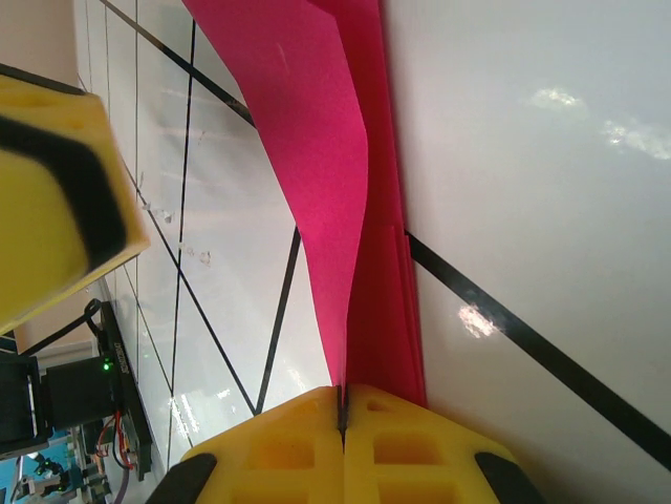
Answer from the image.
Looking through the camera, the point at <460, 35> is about 6.7 cm away.
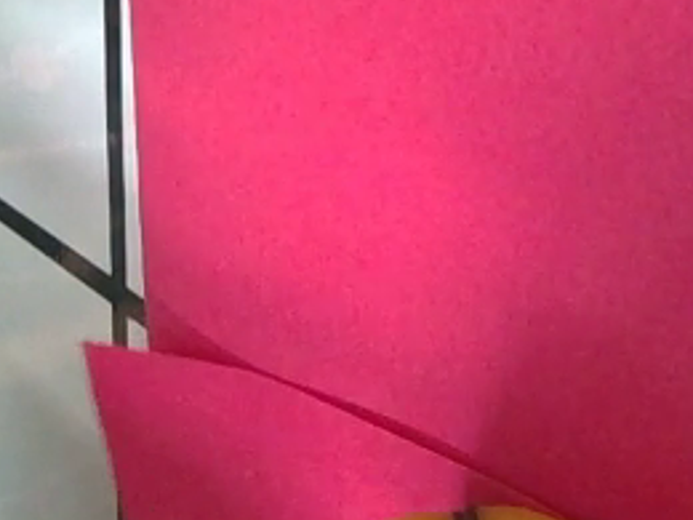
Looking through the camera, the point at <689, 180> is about 7.1 cm away.
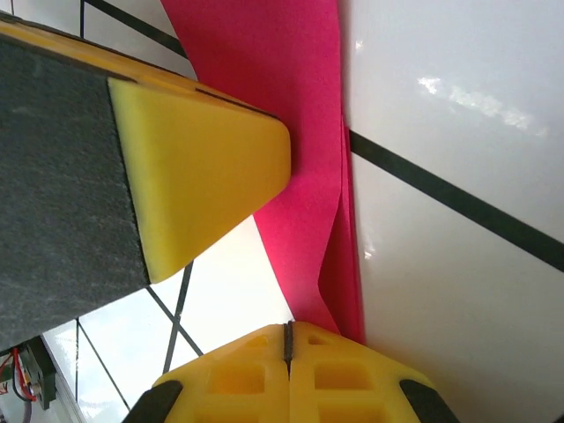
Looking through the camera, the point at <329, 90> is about 7.4 cm away.
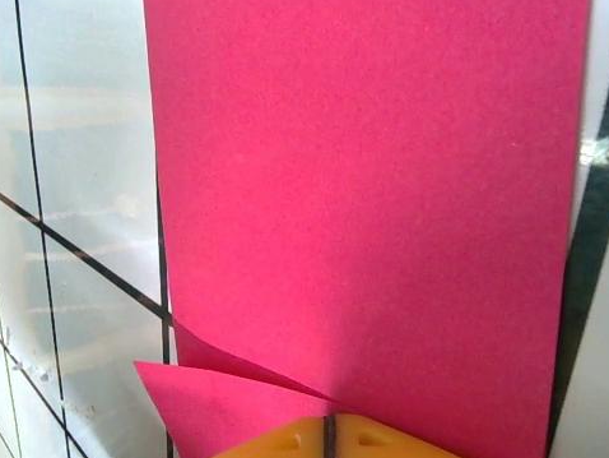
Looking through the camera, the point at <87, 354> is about 19.4 cm away.
